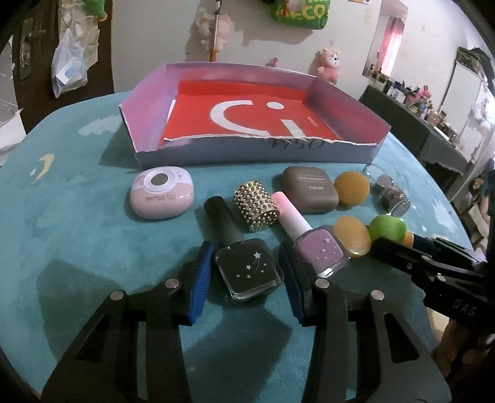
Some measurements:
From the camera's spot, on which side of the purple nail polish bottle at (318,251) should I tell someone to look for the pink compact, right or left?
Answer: left
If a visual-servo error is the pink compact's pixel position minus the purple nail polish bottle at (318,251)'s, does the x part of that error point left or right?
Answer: left
